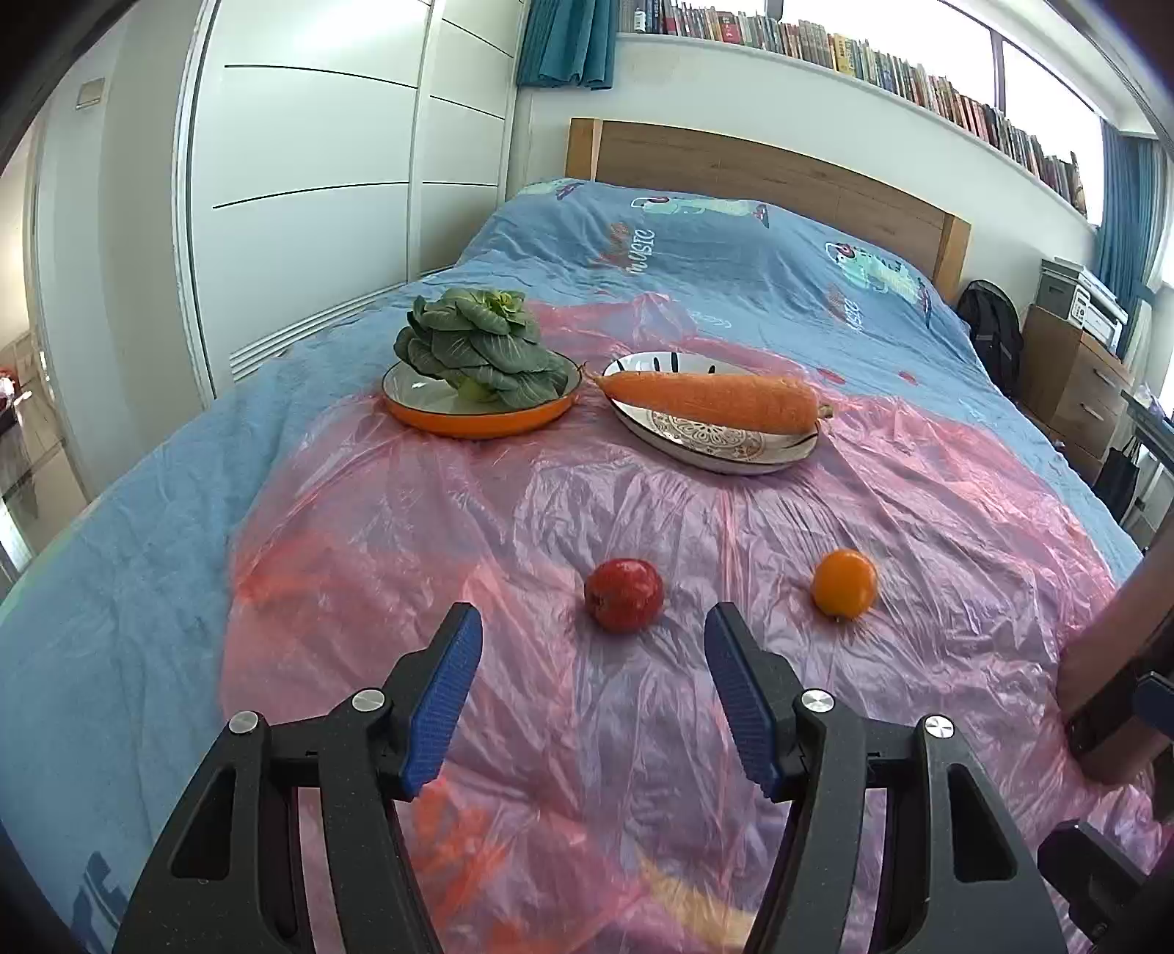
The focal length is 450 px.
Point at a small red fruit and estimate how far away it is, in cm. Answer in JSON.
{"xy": [625, 591], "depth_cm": 19.1}
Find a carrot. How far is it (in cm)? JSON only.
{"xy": [752, 402], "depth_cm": 33.2}
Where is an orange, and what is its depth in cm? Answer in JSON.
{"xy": [845, 574], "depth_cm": 20.7}
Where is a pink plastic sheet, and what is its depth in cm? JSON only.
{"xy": [593, 813], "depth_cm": 12.9}
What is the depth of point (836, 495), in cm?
29.7
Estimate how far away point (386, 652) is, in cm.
16.2
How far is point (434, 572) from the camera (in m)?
0.198
